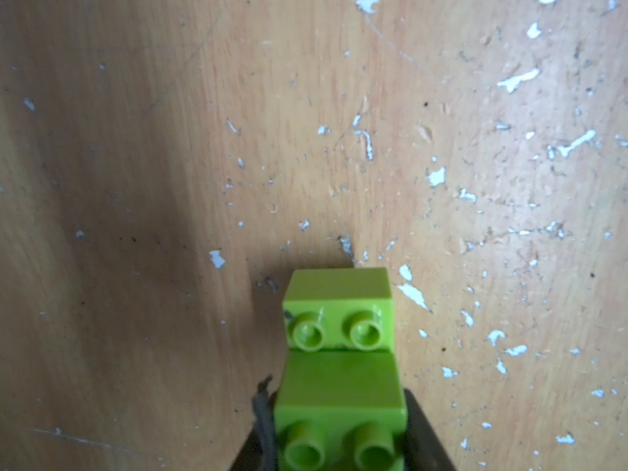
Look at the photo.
the lime green lego brick at 338,301 from fingertips, gripper axes (centimeters; count left and up and forward as positive) = [-0.1, 3.4, 0.4]
end effector tip to the lime green studded plastic brick at 341,414 distance (centimeters) = 2.9
